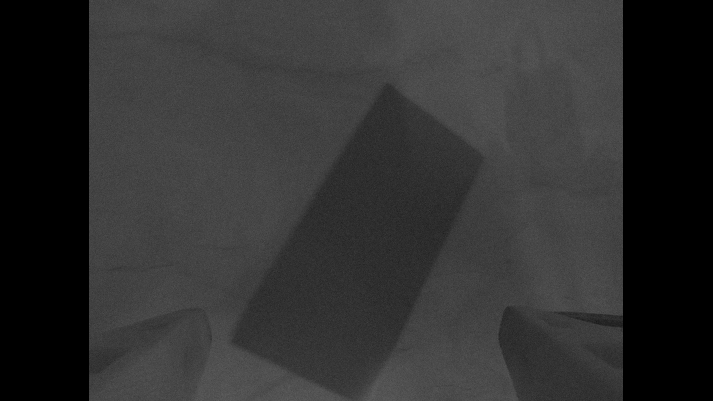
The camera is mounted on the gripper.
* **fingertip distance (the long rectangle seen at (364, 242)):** 13 centimetres.
